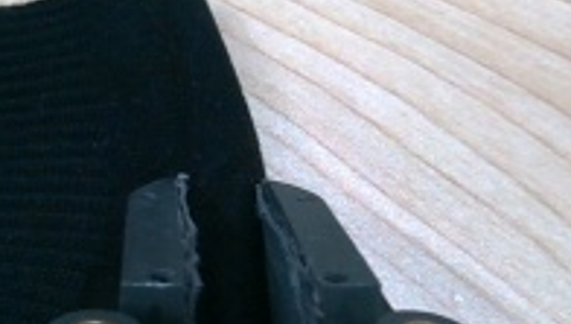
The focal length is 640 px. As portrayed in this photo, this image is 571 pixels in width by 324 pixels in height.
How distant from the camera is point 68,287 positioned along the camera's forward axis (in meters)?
0.090

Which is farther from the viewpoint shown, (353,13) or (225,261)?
(353,13)

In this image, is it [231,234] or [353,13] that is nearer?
[231,234]

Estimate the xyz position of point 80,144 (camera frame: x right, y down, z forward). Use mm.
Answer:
(-36, -3, 108)

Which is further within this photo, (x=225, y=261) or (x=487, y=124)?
(x=487, y=124)

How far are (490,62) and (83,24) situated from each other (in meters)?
0.084

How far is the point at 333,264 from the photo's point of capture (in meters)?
0.076

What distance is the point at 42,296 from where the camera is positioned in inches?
3.52

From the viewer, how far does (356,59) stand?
0.142 metres

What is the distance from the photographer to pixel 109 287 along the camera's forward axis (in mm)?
90

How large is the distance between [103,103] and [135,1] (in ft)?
0.084

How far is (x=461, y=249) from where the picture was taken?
118 mm

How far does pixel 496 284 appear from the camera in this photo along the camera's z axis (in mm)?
114

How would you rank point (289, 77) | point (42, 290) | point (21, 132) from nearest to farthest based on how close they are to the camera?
point (42, 290) < point (21, 132) < point (289, 77)

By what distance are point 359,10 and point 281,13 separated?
0.018m

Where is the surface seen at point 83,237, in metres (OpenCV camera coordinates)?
(-0.031, 0.012, 0.094)

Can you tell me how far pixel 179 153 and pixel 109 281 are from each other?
24 mm

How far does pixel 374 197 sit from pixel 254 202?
3.4cm

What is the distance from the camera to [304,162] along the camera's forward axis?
0.129 metres

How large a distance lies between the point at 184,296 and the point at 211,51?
5.9 centimetres

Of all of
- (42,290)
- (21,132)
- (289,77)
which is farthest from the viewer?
(289,77)

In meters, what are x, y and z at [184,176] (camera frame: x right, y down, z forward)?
(-0.016, 0.002, 0.098)

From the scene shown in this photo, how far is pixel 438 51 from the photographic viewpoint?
14.2 centimetres
